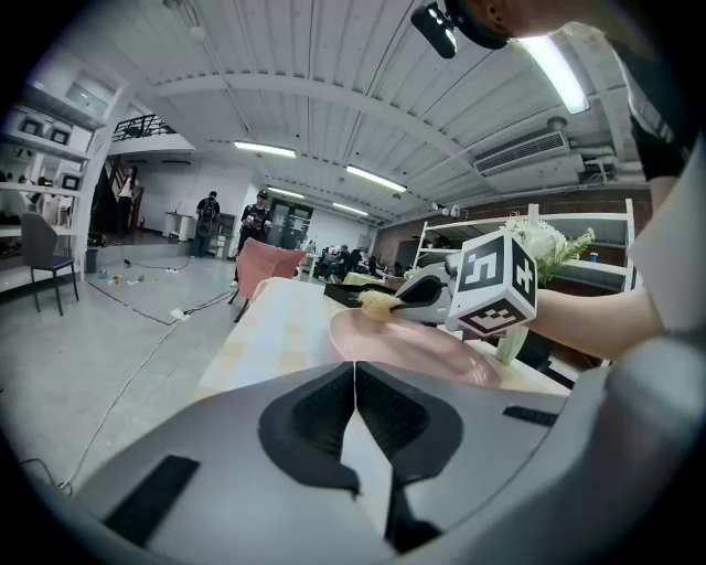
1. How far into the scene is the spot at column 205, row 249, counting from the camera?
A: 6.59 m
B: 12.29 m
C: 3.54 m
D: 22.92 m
C
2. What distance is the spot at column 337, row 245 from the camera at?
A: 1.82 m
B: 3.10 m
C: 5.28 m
C
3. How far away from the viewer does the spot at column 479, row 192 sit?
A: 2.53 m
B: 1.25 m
A
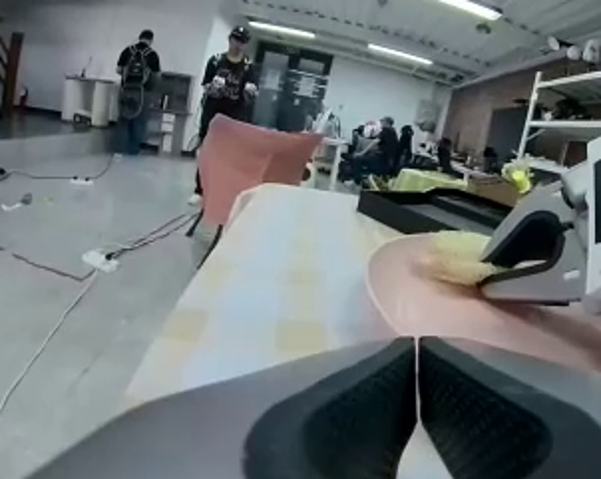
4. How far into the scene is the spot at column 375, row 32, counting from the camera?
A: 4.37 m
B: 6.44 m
A
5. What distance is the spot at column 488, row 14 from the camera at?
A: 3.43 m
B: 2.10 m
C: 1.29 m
B
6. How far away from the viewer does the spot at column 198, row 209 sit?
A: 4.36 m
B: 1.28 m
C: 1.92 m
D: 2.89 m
D
